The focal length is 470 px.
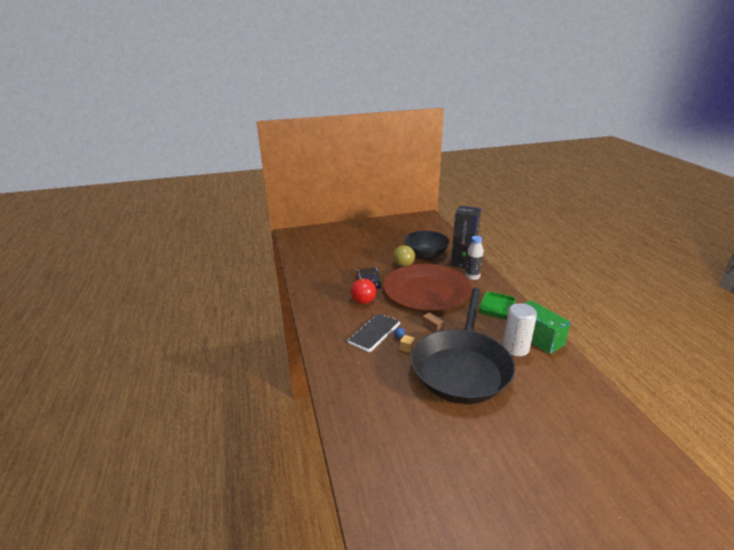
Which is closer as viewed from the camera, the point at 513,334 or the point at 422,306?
the point at 513,334

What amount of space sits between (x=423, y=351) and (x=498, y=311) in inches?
12.10

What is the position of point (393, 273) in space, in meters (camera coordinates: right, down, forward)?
(0.087, -0.006, 1.502)

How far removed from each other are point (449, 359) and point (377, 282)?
1.248ft

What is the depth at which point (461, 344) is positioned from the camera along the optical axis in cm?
119.7

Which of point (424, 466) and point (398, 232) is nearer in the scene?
point (424, 466)

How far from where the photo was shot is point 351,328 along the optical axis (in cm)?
128.5

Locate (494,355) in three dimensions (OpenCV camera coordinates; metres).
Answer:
(0.315, 0.199, 1.150)

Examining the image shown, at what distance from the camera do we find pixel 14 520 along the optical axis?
70.74 inches

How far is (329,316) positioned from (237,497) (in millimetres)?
1024

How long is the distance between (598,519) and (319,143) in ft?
4.66

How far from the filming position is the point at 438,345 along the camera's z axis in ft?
3.91

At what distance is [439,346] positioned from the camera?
3.910 feet

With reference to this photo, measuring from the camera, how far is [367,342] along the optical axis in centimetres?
122.0

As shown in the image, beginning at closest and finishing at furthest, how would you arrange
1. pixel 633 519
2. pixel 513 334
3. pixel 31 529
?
pixel 633 519 → pixel 513 334 → pixel 31 529

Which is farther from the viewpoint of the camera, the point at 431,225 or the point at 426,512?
the point at 431,225

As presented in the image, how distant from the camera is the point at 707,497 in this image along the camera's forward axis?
837 millimetres

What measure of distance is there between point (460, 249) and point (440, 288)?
17.0cm

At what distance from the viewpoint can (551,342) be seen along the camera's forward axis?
1161 millimetres

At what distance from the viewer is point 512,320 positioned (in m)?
1.13

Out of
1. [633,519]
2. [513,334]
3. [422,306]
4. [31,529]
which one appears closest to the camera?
[633,519]

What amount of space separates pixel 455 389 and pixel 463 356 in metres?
0.12

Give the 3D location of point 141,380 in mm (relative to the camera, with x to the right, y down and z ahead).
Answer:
(-1185, 558, 2452)
